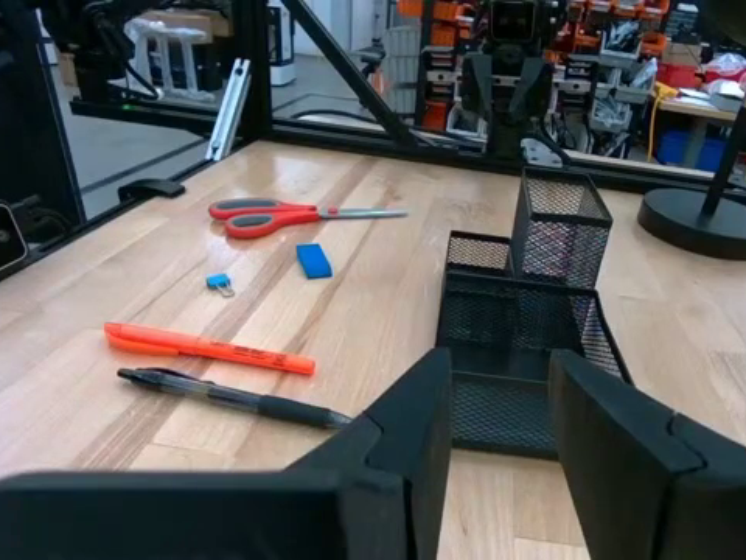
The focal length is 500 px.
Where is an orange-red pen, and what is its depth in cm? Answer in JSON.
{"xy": [137, 339], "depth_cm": 30.9}
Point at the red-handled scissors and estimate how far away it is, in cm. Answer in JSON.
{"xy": [254, 217], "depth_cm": 47.5}
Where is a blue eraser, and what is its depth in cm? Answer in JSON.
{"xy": [313, 259], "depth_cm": 42.0}
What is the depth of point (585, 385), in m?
0.085
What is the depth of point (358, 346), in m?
0.339
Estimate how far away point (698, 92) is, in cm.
223.1
